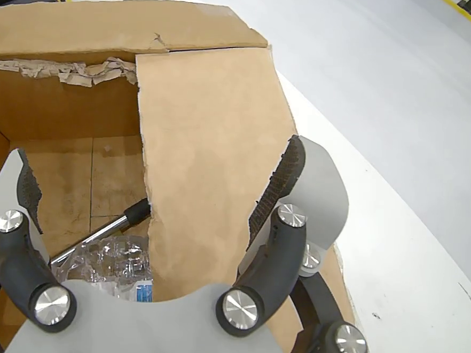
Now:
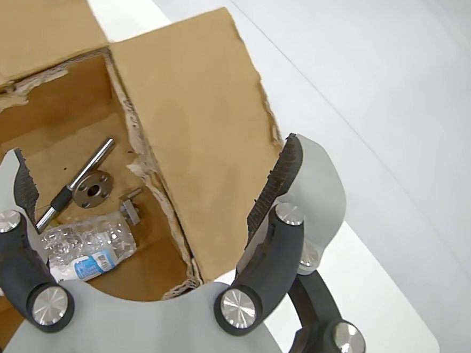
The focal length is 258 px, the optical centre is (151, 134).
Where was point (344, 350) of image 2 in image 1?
on the gripper
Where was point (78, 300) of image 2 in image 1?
on the gripper
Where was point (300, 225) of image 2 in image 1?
on the gripper
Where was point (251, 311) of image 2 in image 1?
on the gripper
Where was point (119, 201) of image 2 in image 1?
hidden
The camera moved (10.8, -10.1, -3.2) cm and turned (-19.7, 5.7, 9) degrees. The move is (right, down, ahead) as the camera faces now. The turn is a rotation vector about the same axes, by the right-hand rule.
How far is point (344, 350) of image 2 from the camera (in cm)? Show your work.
Match in image 1: it moves with the camera, so can't triangulate
Depth by eye ≈ 6.0 cm
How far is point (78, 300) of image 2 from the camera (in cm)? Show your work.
Match in image 1: it moves with the camera, so can't triangulate
Depth by eye ≈ 6.2 cm
